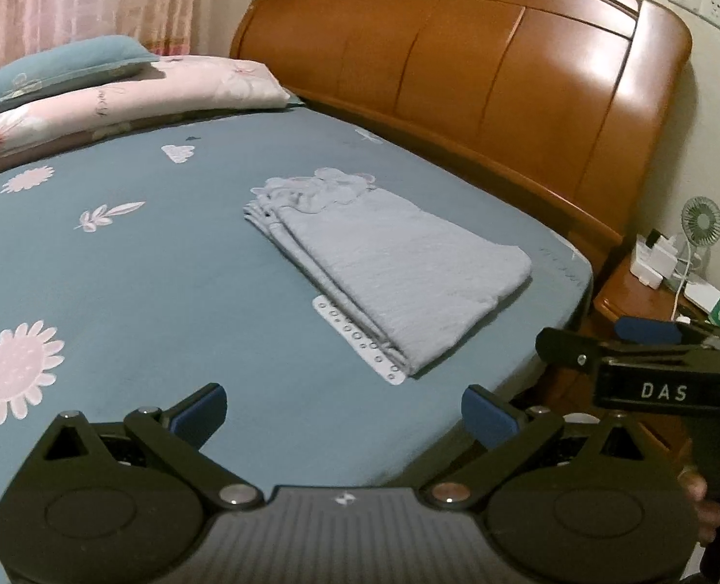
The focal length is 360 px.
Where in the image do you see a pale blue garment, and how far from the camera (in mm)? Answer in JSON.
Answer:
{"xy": [388, 271], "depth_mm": 421}

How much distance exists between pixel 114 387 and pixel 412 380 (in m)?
0.278

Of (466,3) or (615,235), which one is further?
(466,3)

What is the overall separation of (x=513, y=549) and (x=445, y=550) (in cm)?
1.1

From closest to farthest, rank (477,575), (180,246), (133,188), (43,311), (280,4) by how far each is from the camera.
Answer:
(477,575) < (43,311) < (180,246) < (133,188) < (280,4)

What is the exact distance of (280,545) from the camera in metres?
0.045

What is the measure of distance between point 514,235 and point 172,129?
0.875m

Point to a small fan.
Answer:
[701,222]

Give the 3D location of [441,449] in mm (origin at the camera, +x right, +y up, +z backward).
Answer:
(75, -142, -300)

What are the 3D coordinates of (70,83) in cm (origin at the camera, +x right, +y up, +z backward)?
(-76.9, 57.3, -60.8)

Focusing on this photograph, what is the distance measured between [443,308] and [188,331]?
267 mm

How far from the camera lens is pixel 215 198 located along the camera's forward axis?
21.42 inches

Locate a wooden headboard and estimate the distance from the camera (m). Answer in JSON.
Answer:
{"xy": [519, 86], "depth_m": 0.614}

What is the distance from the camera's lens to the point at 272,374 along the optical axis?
0.312 metres

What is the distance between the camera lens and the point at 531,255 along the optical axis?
0.555 meters

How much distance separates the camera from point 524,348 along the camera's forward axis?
391 mm

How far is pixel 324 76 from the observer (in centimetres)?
102.0

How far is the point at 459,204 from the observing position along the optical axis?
0.660m

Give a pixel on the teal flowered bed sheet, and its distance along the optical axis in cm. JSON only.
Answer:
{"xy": [130, 285], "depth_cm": 36.2}

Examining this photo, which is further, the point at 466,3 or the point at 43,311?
the point at 466,3

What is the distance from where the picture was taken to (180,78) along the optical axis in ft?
2.637
